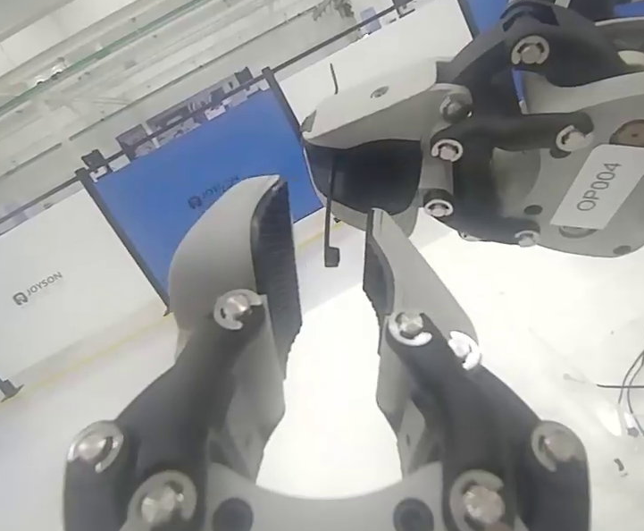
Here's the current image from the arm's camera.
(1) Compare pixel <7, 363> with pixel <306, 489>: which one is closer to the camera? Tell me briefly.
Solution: That would be pixel <306, 489>.
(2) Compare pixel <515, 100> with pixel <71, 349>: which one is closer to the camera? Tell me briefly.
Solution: That would be pixel <515, 100>.
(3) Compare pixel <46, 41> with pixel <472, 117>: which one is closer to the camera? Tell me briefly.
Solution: That would be pixel <472, 117>.
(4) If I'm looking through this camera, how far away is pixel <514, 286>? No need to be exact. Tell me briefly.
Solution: It's roughly 442 mm from the lens.
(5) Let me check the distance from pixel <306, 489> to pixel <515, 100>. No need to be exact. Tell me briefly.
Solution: ~337 mm
